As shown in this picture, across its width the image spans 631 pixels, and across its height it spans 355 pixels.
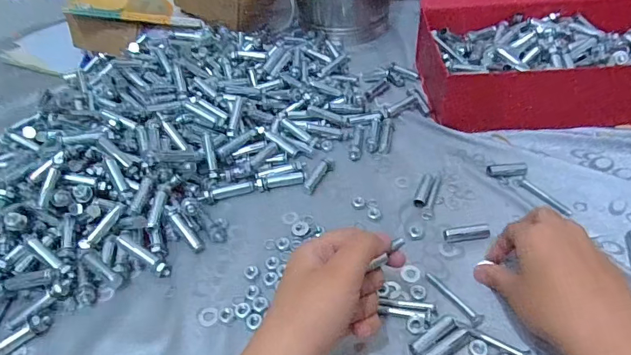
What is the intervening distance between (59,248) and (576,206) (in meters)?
0.48

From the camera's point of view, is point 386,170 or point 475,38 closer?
point 386,170

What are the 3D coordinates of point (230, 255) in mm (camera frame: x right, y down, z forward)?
(-77, 71, 386)

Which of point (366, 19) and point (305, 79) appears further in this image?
point (366, 19)

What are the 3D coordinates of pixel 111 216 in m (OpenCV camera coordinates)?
(-0.194, 0.037, 0.403)

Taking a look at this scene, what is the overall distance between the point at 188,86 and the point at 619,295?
0.47 meters

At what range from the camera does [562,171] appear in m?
0.43

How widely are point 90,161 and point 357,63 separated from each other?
38.9 cm

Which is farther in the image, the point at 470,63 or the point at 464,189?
the point at 470,63

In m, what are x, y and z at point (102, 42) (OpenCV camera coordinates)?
(-0.341, -0.215, 0.677)

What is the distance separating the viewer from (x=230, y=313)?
1.126 feet

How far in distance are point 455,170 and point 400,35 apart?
331mm

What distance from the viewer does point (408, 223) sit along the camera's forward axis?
1.318 ft

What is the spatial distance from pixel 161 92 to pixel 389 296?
357 mm

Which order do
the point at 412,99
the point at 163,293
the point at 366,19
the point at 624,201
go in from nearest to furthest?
1. the point at 163,293
2. the point at 624,201
3. the point at 412,99
4. the point at 366,19

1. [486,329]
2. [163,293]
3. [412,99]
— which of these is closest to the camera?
[486,329]

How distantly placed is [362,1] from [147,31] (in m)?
0.34

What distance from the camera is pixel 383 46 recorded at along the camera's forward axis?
672 mm

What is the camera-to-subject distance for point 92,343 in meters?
0.34

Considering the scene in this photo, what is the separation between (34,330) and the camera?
0.34 meters

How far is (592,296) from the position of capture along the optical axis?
0.826 feet

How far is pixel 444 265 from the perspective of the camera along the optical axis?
364 millimetres

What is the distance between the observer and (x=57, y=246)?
0.39 m
